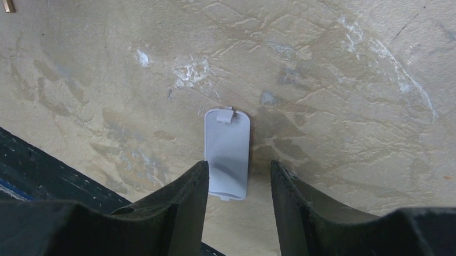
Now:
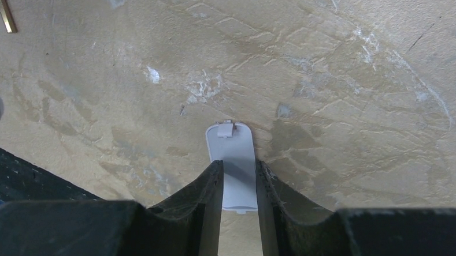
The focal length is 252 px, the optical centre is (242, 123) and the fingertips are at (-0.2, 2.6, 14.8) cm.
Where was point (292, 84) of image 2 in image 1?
[276, 71]
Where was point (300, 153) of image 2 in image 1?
[283, 141]
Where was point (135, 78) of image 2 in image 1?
[125, 60]
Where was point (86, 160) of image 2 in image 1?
[78, 141]
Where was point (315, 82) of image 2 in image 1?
[299, 69]
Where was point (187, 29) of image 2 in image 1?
[175, 13]
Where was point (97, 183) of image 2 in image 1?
[88, 164]
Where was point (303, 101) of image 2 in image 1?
[286, 89]
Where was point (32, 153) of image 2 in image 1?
[28, 132]
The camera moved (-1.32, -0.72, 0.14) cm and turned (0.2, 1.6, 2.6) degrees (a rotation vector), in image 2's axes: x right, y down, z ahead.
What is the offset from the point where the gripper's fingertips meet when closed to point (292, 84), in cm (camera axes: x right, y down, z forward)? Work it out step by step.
In image 1: (276, 71)
Lens distortion: small
With the camera's turn undone = (276, 71) rotated by (-0.2, -1.6, -2.6) degrees = (266, 71)
Parallax in x = 266 - 292 = -26 px
Pixels from centre = 266 - 242 = 24 px
Depth = (focal length · move right - pixels from centre · move ahead) / parallax = (252 · (-1.32) - 24 · 0.14) / (-26) = (-332.64 - 3.36) / (-26) = -336 / (-26) = 12.9 cm
Right of the camera = (x - centre x) · depth / focal length = (292 - 242) · 12.9 / 252 = 2.6 cm
Down from the camera = (y - centre y) · depth / focal length = (84 - 123) · 12.9 / 252 = -2.0 cm
From the fingertips = (right, down, depth) - fingertips = (2.6, -2.0, 12.9) - (-0.2, 2.6, 14.8) = (2.8, -4.6, -1.9) cm
Between the fingers? no
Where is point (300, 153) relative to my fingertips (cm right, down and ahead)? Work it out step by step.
In image 1: (283, 141)
Lens distortion: small
With the camera's turn undone = (283, 141) rotated by (-0.2, -1.6, -2.6) degrees = (277, 140)
Parallax in x = 277 - 300 = -23 px
Pixels from centre = 277 - 242 = 35 px
Depth = (focal length · move right - pixels from centre · move ahead) / parallax = (252 · (-1.32) - 35 · 0.14) / (-23) = (-332.64 - 4.9) / (-23) = -337.54 / (-23) = 14.7 cm
Right of the camera = (x - centre x) · depth / focal length = (300 - 242) · 14.7 / 252 = 3.4 cm
Down from the camera = (y - centre y) · depth / focal length = (153 - 123) · 14.7 / 252 = 1.8 cm
From the fingertips = (right, down, depth) - fingertips = (3.4, 1.8, 14.7) - (-0.2, 2.6, 14.8) = (3.6, -0.8, -0.1) cm
Between the fingers? maybe
